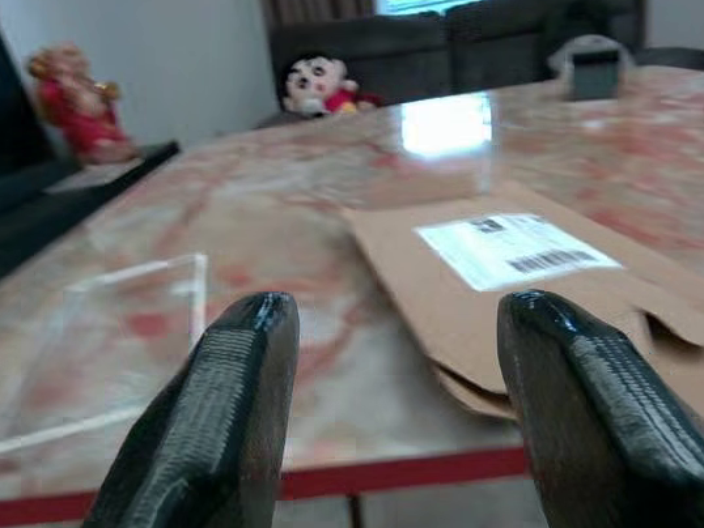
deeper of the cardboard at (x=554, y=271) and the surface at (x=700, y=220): the surface at (x=700, y=220)
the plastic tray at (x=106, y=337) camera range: 35.2 centimeters
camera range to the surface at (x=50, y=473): 24.3 centimeters
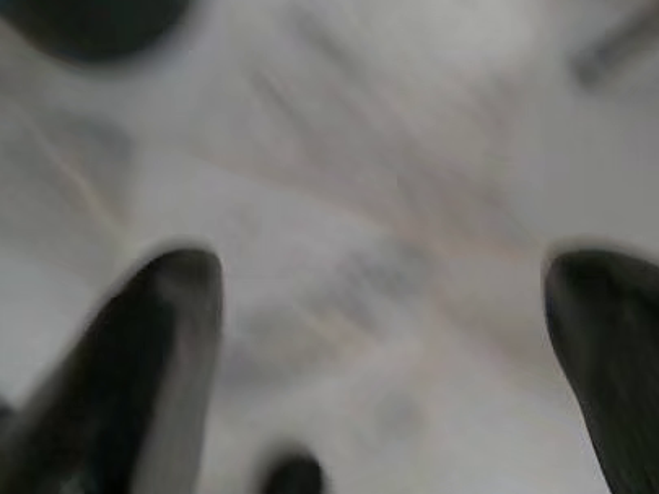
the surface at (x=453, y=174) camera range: 71.8 centimeters
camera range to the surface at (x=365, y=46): 74.8 centimeters
